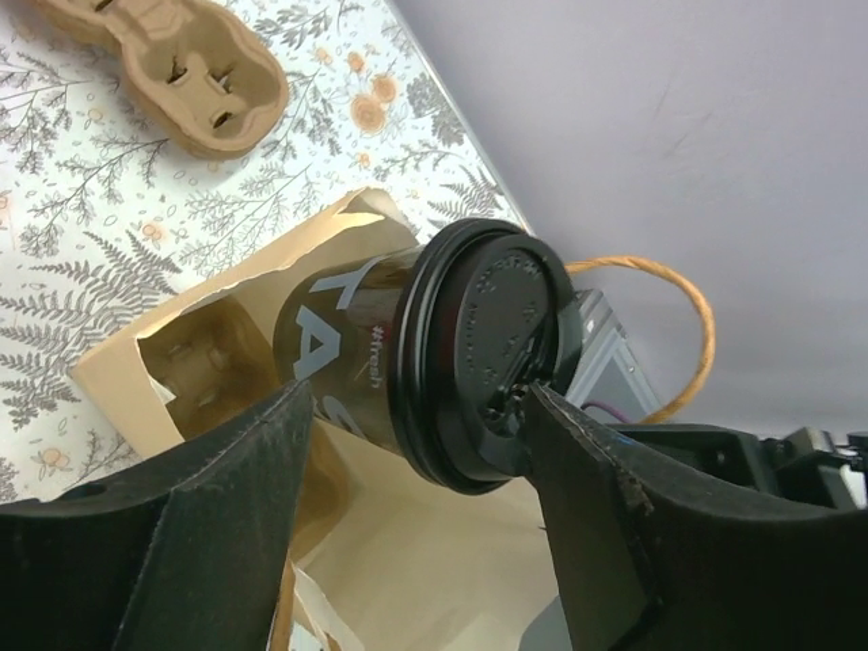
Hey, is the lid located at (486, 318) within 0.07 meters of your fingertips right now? Yes
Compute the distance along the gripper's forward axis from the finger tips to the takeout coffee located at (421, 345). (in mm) 12
